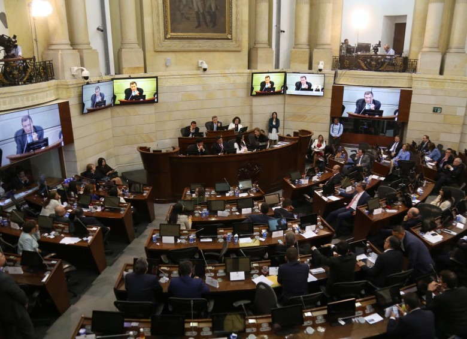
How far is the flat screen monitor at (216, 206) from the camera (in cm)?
881.2
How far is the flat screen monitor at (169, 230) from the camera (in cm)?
748.8
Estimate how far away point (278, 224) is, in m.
7.78
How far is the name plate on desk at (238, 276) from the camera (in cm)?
639.5
